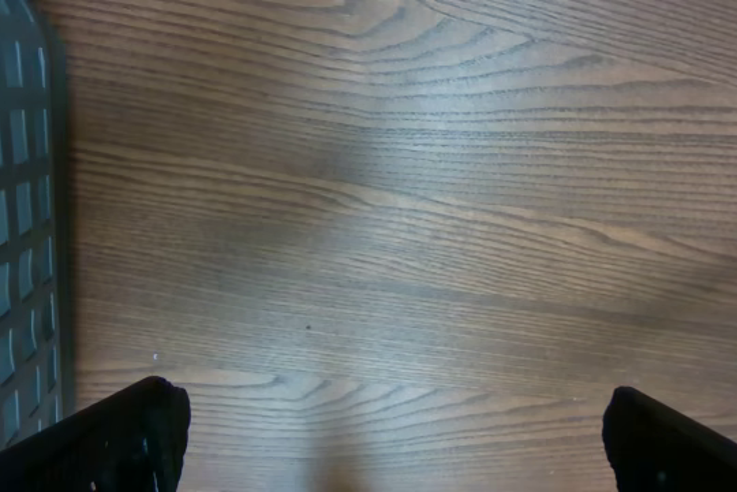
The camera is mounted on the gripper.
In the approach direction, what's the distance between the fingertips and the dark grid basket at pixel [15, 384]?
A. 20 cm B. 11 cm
B
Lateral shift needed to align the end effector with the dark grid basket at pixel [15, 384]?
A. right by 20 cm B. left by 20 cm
B
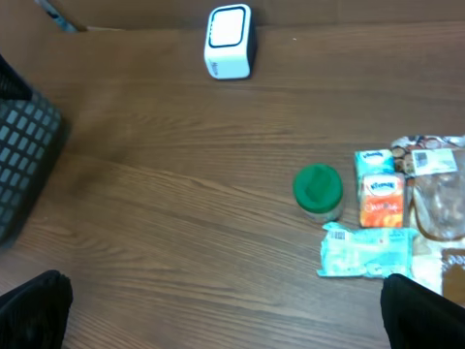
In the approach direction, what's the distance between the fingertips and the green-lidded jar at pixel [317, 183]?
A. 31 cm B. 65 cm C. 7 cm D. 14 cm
A
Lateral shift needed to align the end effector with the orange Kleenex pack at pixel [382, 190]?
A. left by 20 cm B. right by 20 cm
B
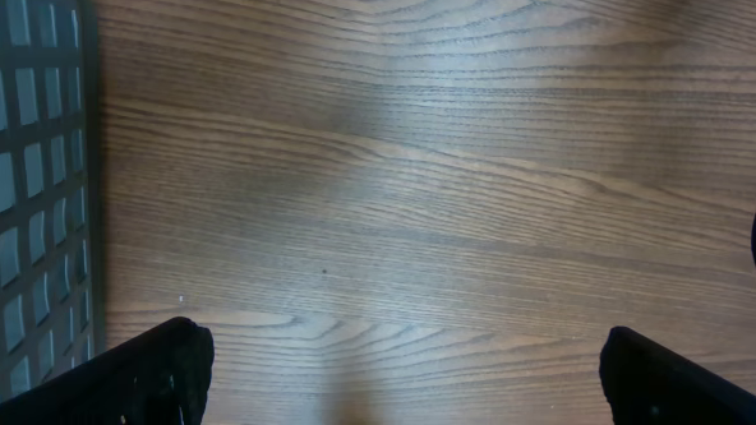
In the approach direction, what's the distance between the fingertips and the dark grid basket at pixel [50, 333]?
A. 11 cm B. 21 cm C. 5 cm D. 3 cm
A
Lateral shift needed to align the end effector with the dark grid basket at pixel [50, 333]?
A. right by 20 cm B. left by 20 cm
B
